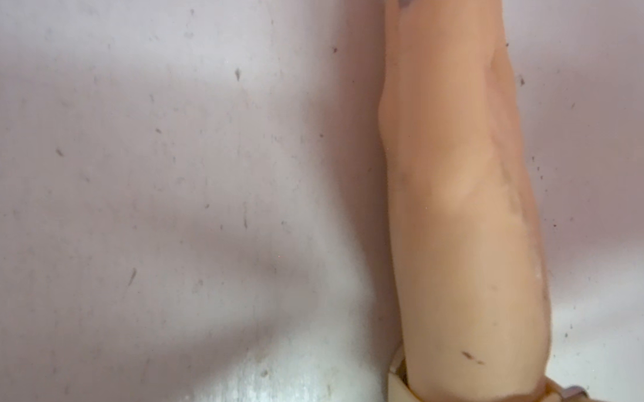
Q1. Checking: how far is pixel (x=327, y=175) from my camera right now in centimeters? Format: JSON
A1. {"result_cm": 12.5}

Q2. Pixel (x=635, y=174) — depth in centimeters? Format: JSON
A2. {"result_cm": 26.4}

Q3. What is the depth value of pixel (x=323, y=67) in centimeters? Format: JSON
A3. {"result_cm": 12.2}

Q4. camera to pixel (x=310, y=4) distance pls
Use centimeters. Format: JSON
A4. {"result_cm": 11.9}

